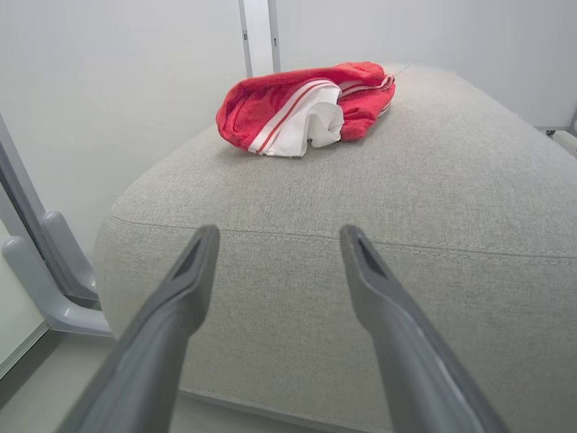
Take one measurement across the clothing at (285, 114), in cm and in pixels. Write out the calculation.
Actual span ≈ 21.6 cm
Edge pixels: (217, 125), (391, 99)
Span in the image = √((391 - 217)² + (125 - 99)²) = 176 px
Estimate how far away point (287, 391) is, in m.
0.320
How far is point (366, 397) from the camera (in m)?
0.291
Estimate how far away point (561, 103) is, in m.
1.221
